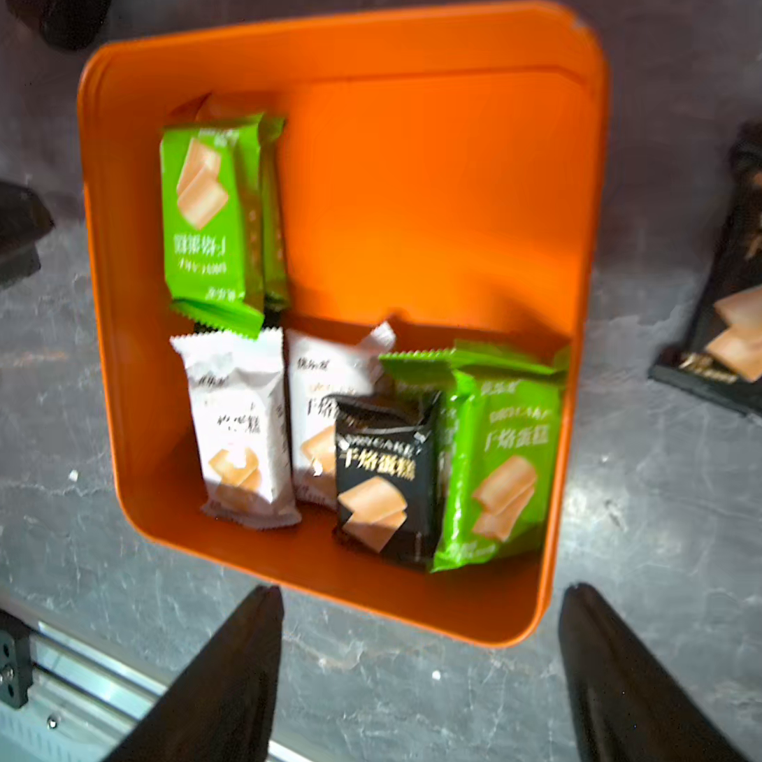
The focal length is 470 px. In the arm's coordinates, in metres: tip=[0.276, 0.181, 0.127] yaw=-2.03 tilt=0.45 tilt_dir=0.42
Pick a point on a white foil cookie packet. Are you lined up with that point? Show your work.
White foil cookie packet: at (235, 367)
Spot straight below the gripper: (498, 457)
Error right in the image ≈ -0.121 m
Error up in the image ≈ 0.021 m
Image right, in the arm's axes = (cos(yaw), sin(yaw)) = (cos(-2.03), sin(-2.03)) = (-0.443, -0.896)
Image up, in the arm's axes = (-sin(yaw), cos(yaw)) = (0.896, -0.443)
Move = error right × image right + error up × image up = -0.121 × (-0.443, -0.896) + 0.021 × (0.896, -0.443) = (0.072, 0.099) m
Target = tip + move = (0.276, 0.181) + (0.072, 0.099) = (0.348, 0.280) m
Length of the move = √(0.072² + 0.099²) = 0.122 m
Lined up (within 0.02 m)? 0.122 ≥ 0.02, so no
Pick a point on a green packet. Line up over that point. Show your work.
Green packet: at (500, 417)
Spot straight below the gripper: (498, 457)
Error right in the image ≈ 0.000 m
Error up in the image ≈ 0.013 m
Image right, in the arm's axes = (cos(yaw), sin(yaw)) = (cos(-2.03), sin(-2.03)) = (-0.443, -0.896)
Image up, in the arm's axes = (-sin(yaw), cos(yaw)) = (0.896, -0.443)
Move = error right × image right + error up × image up = 0.000 × (-0.443, -0.896) + 0.013 × (0.896, -0.443) = (0.012, -0.006) m
Target = tip + move = (0.276, 0.181) + (0.012, -0.006) = (0.288, 0.175) m
Length of the move = √(0.012² + (-0.006)²) = 0.013 m
Already lined up (within 0.02 m)? 0.013 < 0.02, so yes
